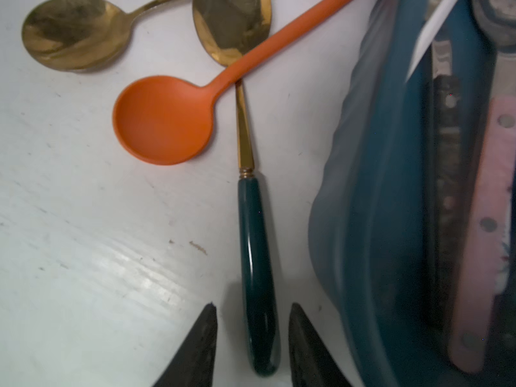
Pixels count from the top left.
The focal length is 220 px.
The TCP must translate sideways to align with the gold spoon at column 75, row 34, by 8.8 centimetres to the left.
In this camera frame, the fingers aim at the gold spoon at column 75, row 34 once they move up.
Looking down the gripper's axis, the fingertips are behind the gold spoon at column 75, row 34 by 6.9 centimetres.
